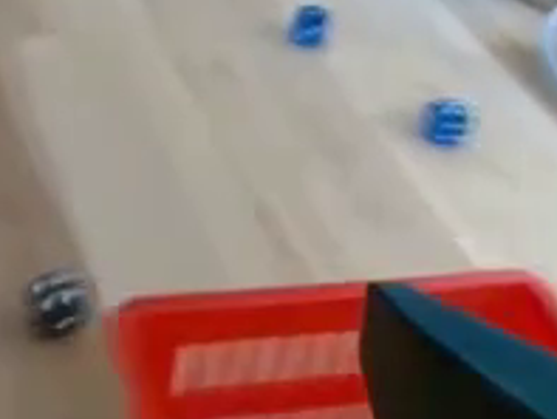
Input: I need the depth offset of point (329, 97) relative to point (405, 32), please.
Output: -5.9 centimetres
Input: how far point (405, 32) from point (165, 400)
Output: 28.4 centimetres
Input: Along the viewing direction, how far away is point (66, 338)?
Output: 26.0 centimetres
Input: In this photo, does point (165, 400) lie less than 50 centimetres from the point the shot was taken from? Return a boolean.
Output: true
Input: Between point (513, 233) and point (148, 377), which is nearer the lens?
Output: point (148, 377)
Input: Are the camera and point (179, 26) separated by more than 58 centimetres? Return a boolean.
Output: false
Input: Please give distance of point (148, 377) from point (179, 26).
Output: 23.5 centimetres
